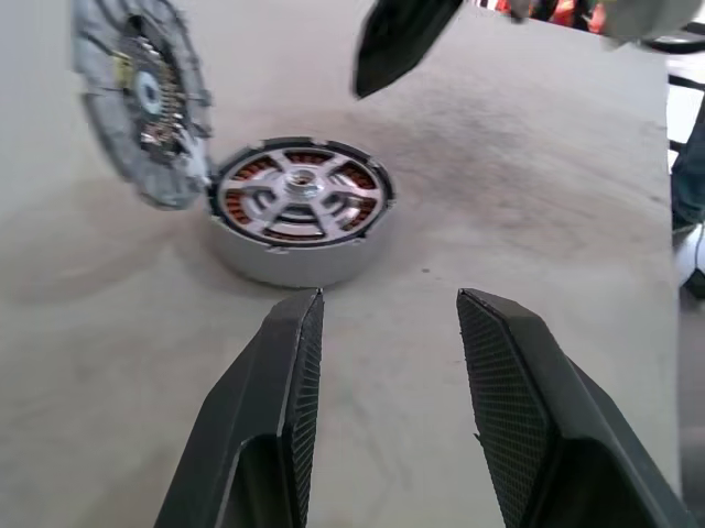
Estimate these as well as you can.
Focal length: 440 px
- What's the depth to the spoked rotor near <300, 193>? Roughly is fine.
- 17 centimetres
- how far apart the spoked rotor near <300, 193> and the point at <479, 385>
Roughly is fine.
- 11 centimetres
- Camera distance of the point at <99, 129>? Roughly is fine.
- 11 centimetres
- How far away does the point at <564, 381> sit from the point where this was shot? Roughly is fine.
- 6 centimetres
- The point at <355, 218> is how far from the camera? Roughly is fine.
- 17 centimetres
